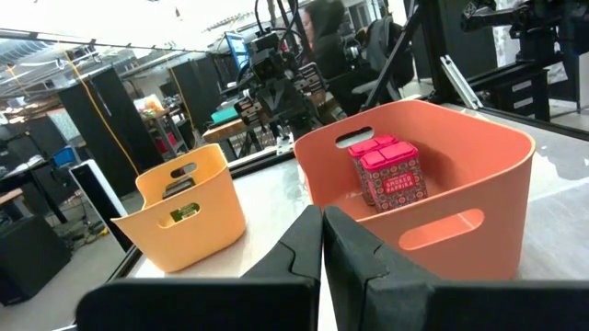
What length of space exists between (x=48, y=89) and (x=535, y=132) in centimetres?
521.4

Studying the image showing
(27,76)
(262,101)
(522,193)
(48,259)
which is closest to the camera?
(522,193)

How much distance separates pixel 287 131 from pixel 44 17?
14.689 ft

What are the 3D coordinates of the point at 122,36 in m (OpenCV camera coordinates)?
(-2.388, -1.819, 4.059)

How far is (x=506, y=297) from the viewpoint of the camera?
3.5 centimetres

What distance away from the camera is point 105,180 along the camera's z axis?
91.21 inches

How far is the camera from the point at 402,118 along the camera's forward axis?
1.437 ft

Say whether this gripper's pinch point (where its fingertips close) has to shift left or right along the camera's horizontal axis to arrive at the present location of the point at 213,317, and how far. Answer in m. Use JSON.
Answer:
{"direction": "left", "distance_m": 0.020}

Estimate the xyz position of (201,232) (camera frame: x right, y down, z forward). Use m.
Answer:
(-0.144, 0.096, 0.449)

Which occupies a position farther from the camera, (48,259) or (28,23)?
(28,23)

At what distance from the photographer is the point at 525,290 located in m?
0.035

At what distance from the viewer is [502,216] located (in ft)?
0.699

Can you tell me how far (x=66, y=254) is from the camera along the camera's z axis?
3.212m

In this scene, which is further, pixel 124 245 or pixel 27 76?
pixel 27 76

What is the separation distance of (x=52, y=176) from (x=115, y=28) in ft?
6.942

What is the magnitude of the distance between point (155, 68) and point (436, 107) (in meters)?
4.940

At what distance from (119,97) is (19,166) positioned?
53.46 inches

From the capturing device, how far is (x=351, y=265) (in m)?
0.068

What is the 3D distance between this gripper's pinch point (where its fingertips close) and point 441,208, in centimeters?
12.5

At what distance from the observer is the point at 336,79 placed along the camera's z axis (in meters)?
2.136

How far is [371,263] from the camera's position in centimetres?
6.4

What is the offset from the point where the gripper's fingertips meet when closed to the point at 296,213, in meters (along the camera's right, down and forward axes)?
(-0.010, 0.057, 0.390)

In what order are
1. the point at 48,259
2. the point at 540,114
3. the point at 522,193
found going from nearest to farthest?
the point at 522,193
the point at 540,114
the point at 48,259

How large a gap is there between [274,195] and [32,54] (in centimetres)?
508.5

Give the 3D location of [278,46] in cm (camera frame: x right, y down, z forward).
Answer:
(-3.7, -24.7, 60.2)

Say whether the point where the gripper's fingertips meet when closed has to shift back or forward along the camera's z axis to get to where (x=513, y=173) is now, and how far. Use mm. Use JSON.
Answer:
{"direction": "forward", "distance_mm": 88}

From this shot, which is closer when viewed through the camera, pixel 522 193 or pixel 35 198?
pixel 522 193
